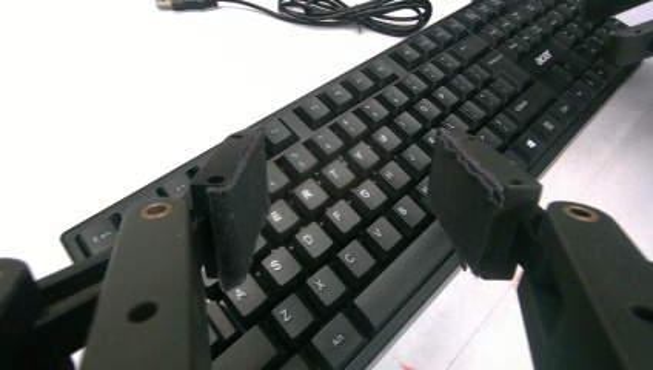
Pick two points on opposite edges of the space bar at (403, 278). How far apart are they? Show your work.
Physical size: about 1.5 cm
Opposite edges: (390, 266), (415, 289)
Apparent size = sqrt((415 - 390)^2 + (289 - 266)^2) = 34 px
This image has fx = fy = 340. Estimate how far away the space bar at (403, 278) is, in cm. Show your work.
Distance = focal length * physical size / apparent size = 340 * 1.5 / 34 = 15.0 cm
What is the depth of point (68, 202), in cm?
16.9
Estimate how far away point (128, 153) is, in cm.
18.8
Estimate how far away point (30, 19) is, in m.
0.233
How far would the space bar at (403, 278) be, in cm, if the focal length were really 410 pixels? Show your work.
Distance = focal length * physical size / apparent size = 410 * 1.5 / 34 = 18.1 cm
